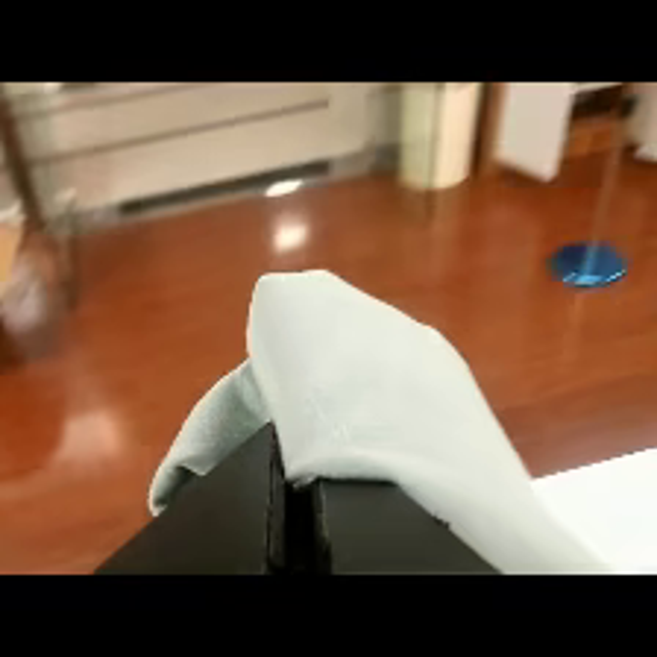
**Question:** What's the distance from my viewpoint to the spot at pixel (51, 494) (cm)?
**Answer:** 84.3 centimetres

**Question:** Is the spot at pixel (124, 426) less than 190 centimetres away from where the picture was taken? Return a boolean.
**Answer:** True

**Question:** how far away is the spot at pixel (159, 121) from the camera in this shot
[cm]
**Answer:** 124.9 centimetres

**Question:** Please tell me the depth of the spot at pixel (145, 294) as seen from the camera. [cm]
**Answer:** 114.9 centimetres

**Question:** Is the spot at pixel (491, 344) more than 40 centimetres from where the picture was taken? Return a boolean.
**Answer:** True

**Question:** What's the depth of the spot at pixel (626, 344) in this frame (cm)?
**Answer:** 93.5 centimetres

